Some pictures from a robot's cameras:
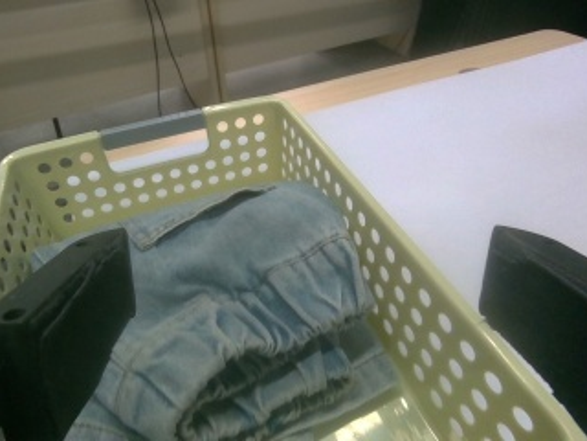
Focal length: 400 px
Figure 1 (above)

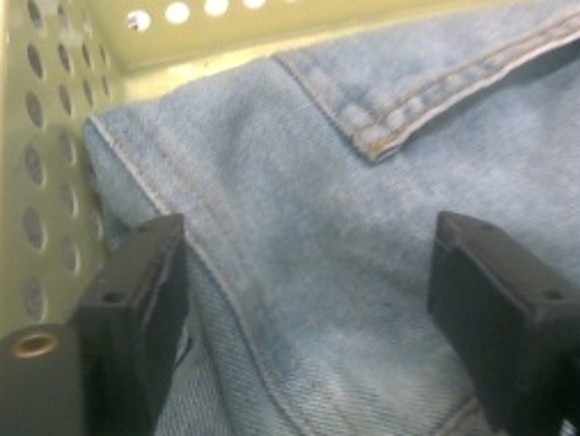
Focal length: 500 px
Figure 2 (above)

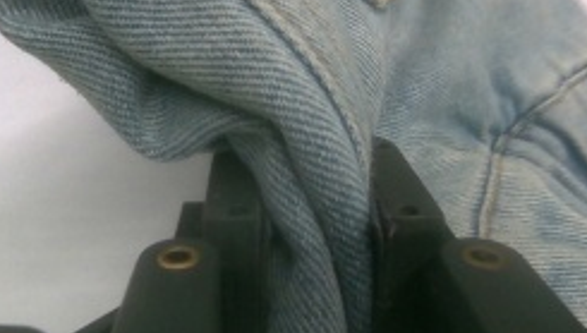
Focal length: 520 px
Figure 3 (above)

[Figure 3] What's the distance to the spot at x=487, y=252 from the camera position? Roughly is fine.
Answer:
8 centimetres.
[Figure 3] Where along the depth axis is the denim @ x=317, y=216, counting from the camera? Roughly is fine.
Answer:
9 centimetres.
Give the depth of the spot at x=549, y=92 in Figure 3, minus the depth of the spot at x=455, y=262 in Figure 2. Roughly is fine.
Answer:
16 centimetres.
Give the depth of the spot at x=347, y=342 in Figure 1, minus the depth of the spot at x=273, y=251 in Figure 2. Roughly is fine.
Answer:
11 centimetres.
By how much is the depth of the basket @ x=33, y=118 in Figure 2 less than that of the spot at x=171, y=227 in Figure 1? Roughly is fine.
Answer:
13 centimetres.
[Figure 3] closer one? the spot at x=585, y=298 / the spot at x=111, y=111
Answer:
The spot at x=111, y=111.
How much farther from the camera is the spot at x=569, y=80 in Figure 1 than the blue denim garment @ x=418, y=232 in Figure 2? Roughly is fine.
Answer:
42 centimetres.
